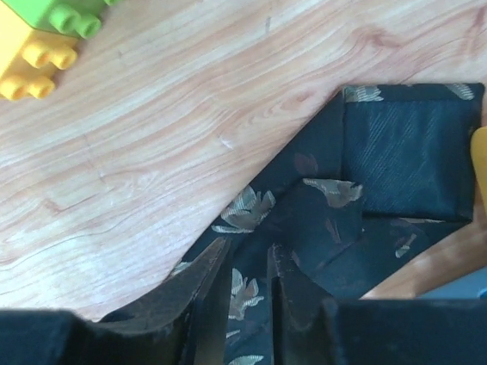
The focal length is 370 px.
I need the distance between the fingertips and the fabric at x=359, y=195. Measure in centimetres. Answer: about 5.2 centimeters
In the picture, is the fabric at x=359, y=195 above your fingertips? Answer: yes
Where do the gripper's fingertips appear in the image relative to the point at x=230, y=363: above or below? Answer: above
